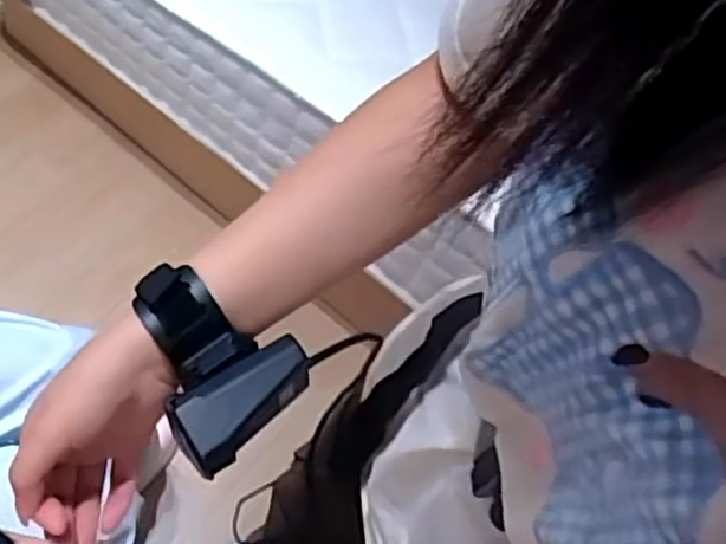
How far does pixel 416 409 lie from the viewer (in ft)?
1.673

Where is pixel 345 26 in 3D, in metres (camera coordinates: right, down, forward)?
(-0.027, -0.356, 1.126)

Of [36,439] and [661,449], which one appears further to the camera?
[36,439]

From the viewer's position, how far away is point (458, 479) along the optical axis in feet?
1.407

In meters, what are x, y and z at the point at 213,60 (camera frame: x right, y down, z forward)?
(-0.204, -0.291, 1.037)

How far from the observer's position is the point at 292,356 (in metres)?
0.392

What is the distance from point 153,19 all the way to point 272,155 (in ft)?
0.852

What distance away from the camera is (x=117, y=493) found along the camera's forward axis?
427 mm

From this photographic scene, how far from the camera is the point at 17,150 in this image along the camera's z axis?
1.364 meters

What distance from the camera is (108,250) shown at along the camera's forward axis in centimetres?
135.6

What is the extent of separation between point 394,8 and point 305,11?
5.11 inches

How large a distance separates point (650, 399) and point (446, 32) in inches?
7.75

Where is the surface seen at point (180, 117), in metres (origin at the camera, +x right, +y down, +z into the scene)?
(-0.285, -0.242, 1.180)

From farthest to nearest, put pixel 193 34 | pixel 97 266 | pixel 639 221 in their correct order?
pixel 97 266 → pixel 193 34 → pixel 639 221

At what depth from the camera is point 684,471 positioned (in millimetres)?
239

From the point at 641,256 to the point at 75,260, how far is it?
1.233 m

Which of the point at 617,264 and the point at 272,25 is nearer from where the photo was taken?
the point at 617,264

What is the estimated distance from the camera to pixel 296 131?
1.056m

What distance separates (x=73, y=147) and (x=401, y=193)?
117.6 centimetres

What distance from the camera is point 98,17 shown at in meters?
1.120

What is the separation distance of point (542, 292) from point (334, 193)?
0.138 m

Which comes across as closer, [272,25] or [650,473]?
[650,473]

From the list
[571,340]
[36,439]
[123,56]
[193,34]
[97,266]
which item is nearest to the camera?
[571,340]
